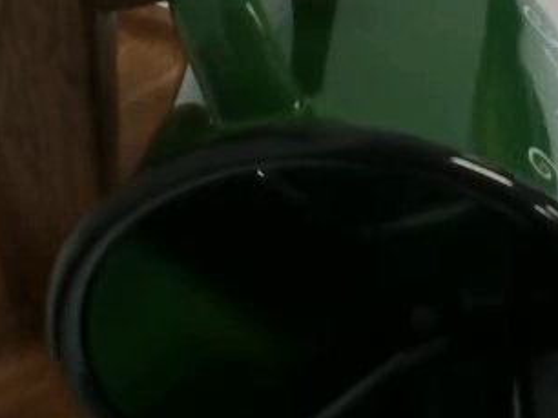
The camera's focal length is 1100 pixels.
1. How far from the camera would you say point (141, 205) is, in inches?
The depth is 6.0 in.
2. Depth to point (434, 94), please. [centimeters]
Around 15.5 cm.
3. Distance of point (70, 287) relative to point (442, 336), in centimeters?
It comes to 5.4 cm.
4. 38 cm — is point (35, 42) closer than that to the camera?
Yes
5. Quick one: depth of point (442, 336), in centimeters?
14.5 cm, roughly.
